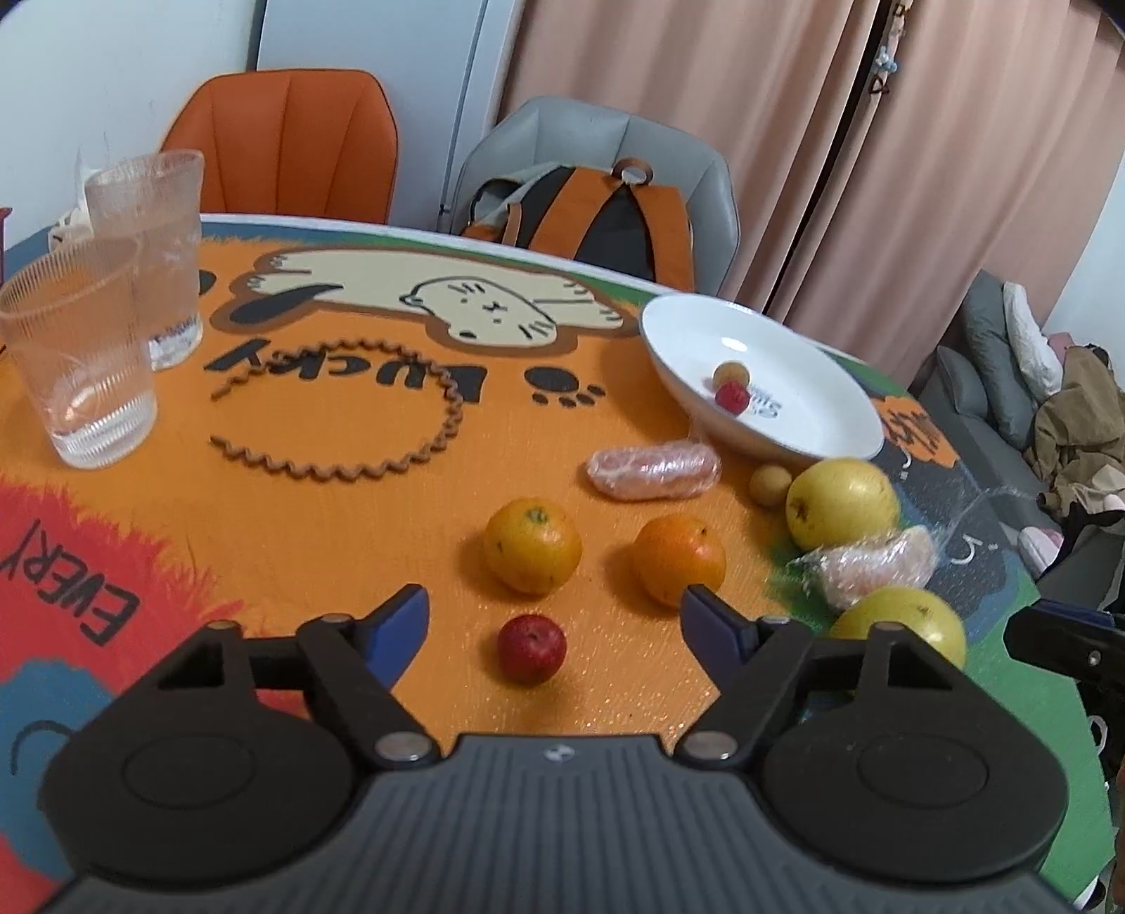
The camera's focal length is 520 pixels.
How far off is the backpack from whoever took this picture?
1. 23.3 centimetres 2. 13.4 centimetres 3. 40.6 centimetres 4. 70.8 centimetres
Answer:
4.
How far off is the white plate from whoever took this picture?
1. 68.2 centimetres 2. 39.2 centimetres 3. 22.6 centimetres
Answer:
2.
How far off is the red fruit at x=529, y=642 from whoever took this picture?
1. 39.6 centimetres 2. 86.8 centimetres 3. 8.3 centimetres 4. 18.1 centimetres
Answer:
4.
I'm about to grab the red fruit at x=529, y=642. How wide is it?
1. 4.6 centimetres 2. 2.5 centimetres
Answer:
2.
